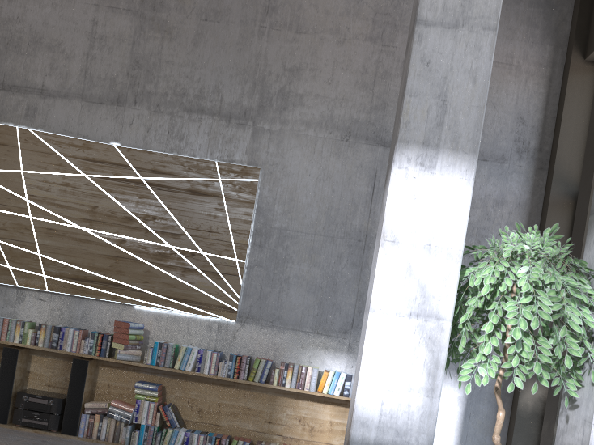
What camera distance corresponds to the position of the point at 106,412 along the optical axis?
6.53 m

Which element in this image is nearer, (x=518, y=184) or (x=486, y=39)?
(x=486, y=39)

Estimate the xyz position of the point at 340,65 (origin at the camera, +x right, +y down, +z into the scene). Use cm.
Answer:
(42, -152, 712)

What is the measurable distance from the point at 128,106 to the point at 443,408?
4.27 m

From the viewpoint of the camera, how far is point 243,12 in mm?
7228

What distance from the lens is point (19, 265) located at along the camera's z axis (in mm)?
6885

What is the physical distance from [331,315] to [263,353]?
762 millimetres

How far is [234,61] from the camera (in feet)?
23.5

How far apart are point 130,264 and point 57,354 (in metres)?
1.15

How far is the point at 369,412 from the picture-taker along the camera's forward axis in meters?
3.39

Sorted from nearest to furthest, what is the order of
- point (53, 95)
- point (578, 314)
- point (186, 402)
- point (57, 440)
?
point (578, 314) < point (57, 440) < point (186, 402) < point (53, 95)

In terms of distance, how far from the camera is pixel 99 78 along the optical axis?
7212 mm

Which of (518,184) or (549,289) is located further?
(518,184)

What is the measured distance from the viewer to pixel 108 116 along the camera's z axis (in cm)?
717

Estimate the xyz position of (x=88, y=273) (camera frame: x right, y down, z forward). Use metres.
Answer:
(-2.02, 0.50, 6.88)

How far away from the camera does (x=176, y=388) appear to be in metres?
6.80

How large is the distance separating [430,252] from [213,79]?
426 cm

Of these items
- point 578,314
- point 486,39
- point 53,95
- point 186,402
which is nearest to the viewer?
point 578,314

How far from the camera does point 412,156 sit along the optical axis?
139 inches

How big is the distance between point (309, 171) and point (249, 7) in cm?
172

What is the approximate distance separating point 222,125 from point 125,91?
1025 mm

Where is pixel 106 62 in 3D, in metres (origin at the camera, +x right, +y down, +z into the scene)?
(-1.88, -1.57, 7.23)
